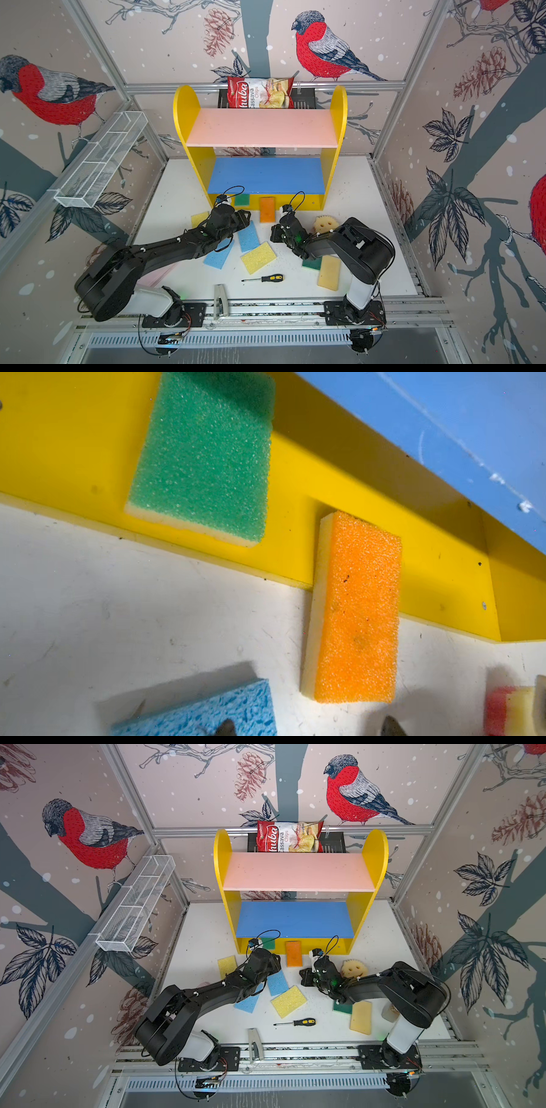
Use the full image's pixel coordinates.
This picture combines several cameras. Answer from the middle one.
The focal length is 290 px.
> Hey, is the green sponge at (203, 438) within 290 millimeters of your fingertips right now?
Yes
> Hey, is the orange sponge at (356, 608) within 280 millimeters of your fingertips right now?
Yes
